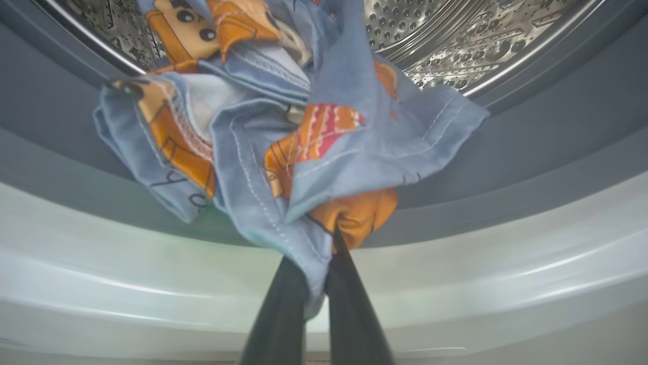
the perforated steel drum at (455, 31) distance to camera ... 13.1 in
more distant of pixel (526, 101) / pixel (428, 78) ... pixel (428, 78)
pixel (400, 32) depth estimate ... 14.1 in
